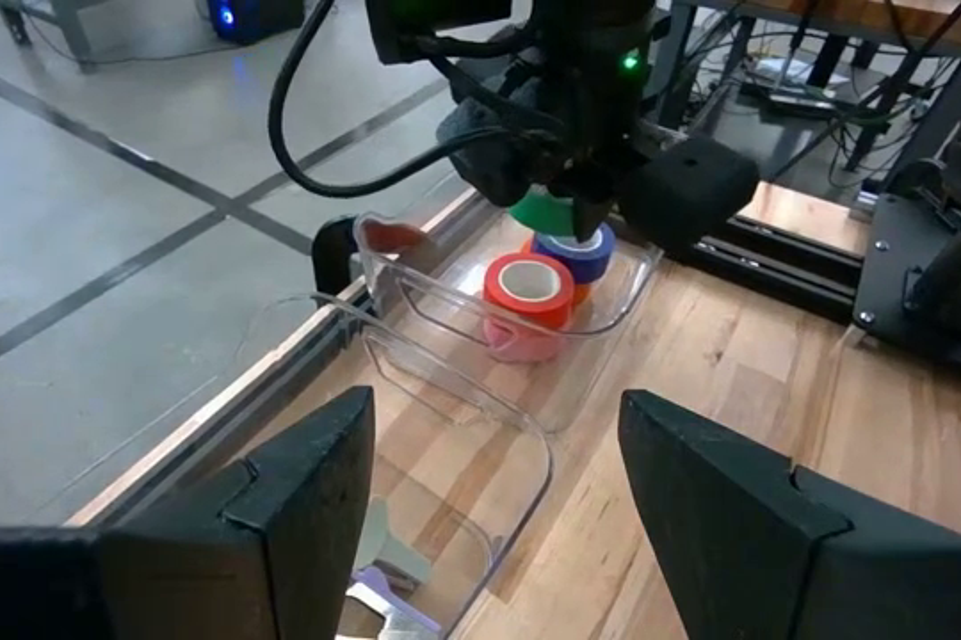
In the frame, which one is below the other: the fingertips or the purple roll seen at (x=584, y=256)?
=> the fingertips
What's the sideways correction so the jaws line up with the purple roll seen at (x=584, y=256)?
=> 8.8 centimeters right
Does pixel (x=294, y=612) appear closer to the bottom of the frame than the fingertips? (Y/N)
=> Y
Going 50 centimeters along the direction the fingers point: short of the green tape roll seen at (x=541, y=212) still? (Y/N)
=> N
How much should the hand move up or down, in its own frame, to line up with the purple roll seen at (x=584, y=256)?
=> 4.2 centimeters down
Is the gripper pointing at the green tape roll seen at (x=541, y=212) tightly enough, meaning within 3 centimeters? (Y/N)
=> N
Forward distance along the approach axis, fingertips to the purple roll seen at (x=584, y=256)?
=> 31.7 centimeters
